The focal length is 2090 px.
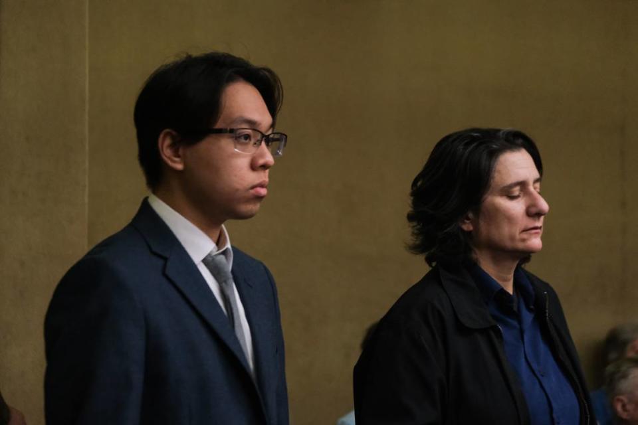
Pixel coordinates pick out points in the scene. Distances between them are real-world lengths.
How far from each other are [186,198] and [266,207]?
21.3ft

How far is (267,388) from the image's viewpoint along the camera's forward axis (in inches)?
178

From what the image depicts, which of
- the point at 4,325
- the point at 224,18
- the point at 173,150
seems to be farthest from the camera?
the point at 224,18

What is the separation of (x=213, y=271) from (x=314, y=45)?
6853 mm

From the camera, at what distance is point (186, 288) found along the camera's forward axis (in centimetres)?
435

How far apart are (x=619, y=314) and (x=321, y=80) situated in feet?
9.24

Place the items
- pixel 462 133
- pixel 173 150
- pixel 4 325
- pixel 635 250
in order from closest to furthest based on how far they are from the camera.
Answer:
pixel 173 150 < pixel 462 133 < pixel 4 325 < pixel 635 250

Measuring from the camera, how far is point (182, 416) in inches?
162

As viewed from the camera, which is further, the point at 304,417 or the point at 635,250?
the point at 635,250

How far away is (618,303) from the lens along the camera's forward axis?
42.8ft

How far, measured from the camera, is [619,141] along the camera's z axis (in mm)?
13141

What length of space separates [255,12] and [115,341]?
721 cm

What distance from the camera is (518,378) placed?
217 inches

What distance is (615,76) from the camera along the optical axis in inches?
515

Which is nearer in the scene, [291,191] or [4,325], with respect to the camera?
[4,325]

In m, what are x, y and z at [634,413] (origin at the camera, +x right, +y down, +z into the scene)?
(1.18, 0.75, 7.81)

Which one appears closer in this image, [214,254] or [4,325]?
[214,254]

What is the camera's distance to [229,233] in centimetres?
1074

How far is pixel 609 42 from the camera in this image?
13062 millimetres

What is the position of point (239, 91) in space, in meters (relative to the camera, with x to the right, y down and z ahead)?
(-0.18, -0.27, 4.67)

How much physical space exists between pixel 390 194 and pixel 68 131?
293 cm

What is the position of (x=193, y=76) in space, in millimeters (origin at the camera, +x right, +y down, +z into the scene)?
(-280, -303, 4629)

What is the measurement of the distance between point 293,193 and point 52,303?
707cm
